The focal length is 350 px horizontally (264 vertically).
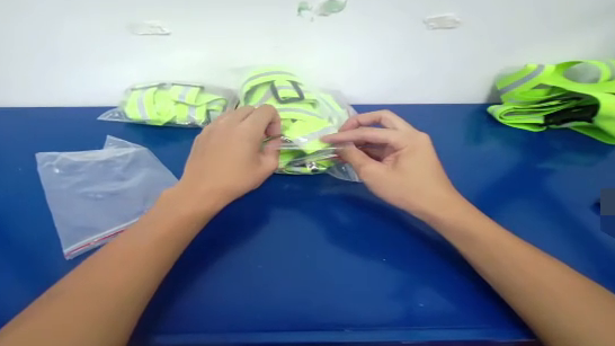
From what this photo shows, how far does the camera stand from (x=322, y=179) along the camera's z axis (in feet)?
1.298

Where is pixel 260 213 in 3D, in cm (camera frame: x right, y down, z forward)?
(-5.3, 5.7, 37.8)

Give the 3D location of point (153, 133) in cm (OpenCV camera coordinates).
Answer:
(-21.7, -7.3, 46.3)

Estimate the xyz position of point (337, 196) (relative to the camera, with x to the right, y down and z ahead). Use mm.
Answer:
(27, 33, 400)

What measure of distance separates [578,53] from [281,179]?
496 millimetres

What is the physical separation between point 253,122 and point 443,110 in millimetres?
436

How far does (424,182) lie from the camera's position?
0.990 ft

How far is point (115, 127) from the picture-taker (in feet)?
1.563

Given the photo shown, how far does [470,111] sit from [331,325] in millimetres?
480

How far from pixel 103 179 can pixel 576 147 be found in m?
0.629

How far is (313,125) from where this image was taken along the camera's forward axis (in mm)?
354

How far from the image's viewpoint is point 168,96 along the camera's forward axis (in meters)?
0.421

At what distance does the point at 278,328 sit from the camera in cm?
29.9

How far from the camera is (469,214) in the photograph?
0.988 ft

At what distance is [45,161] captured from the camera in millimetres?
351

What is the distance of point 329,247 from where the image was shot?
0.371 m
